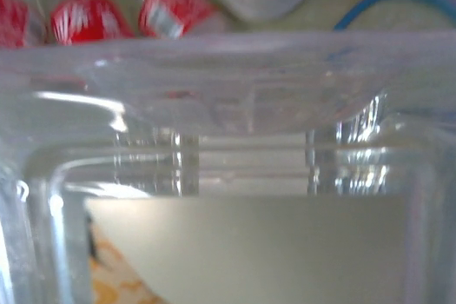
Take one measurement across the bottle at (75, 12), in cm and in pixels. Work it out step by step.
True span ≈ 5.3 cm
Endpoints: (50, 15), (119, 7)
Span in pixels = √((119 - 50)² + (15 - 7)²) = 69 px
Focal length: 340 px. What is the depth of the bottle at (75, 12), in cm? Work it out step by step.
Depth = focal length · true span / span in pixels = 340 · 5.3 / 69 = 26.1 cm
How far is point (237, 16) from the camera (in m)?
0.343
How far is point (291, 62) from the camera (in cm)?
33.1
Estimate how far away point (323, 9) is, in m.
0.357
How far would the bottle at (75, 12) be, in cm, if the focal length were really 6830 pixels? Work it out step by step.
Depth = focal length · true span / span in pixels = 6830 · 5.3 / 69 = 524.6 cm
